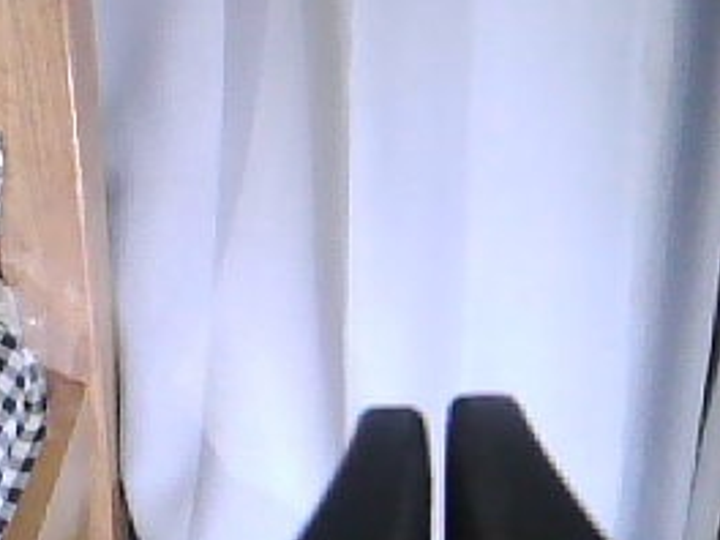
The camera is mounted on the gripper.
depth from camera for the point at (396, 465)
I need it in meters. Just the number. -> 0.106
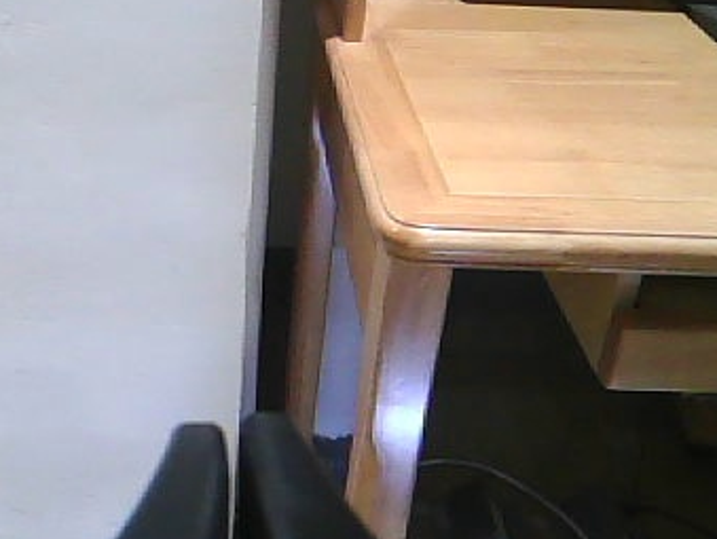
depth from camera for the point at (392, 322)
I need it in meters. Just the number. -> 0.637
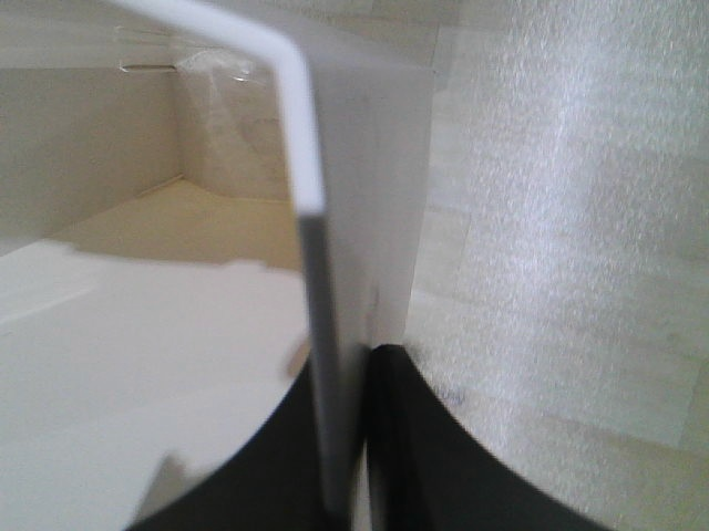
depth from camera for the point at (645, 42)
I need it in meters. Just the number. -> 0.737
